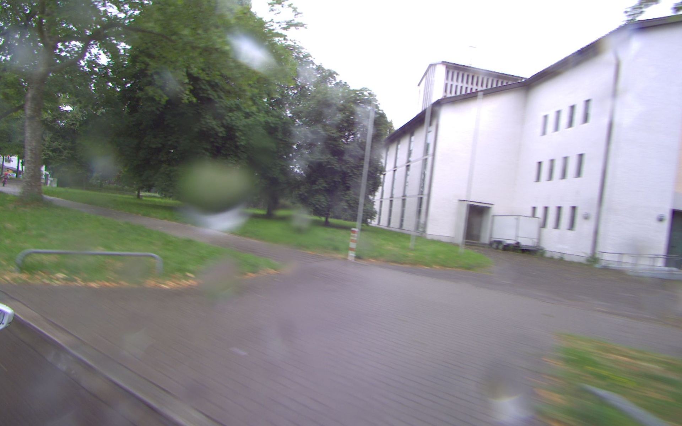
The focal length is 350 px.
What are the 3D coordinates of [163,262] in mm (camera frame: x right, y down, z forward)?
(-3385, 736, 6634)

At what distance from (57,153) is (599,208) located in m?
51.0

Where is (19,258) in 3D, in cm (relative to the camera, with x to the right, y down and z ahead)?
(-552, 59, 599)

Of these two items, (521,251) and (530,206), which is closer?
(521,251)

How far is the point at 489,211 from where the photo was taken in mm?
24887

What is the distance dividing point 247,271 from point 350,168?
16225 millimetres

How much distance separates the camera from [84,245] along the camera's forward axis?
25.1ft

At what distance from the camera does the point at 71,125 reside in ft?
132

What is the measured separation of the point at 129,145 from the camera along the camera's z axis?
2144 cm

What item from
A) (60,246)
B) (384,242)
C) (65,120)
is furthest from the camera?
(65,120)

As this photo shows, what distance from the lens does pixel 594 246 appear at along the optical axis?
1855 cm

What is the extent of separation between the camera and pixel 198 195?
20.4m

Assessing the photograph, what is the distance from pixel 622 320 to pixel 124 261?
9.58 meters

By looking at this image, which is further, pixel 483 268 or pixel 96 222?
pixel 483 268

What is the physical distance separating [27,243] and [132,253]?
2.29 m

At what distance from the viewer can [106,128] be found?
20167 mm

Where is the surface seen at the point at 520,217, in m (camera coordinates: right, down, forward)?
(11.28, -0.31, 22.23)

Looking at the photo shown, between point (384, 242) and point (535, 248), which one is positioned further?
point (535, 248)

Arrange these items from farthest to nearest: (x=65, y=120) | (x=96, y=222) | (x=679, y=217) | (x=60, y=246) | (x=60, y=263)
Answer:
(x=65, y=120), (x=679, y=217), (x=96, y=222), (x=60, y=246), (x=60, y=263)

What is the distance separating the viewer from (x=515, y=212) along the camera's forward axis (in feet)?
83.7

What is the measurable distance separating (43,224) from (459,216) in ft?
73.8

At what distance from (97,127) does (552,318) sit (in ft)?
83.3

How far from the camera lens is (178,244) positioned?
9.03 metres
